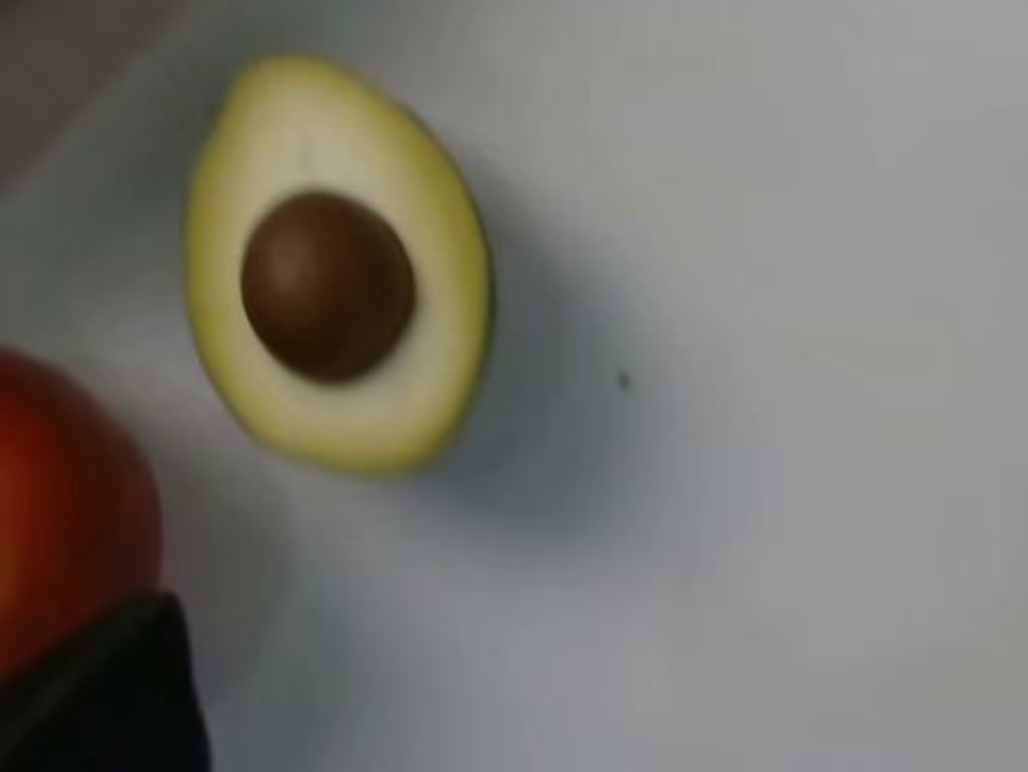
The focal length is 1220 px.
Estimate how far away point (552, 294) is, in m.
0.286
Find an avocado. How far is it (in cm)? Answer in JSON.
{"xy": [336, 247], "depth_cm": 23.4}
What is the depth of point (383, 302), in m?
0.236
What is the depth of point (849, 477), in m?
0.288
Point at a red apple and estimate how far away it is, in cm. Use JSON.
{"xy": [78, 495], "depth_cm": 21.7}
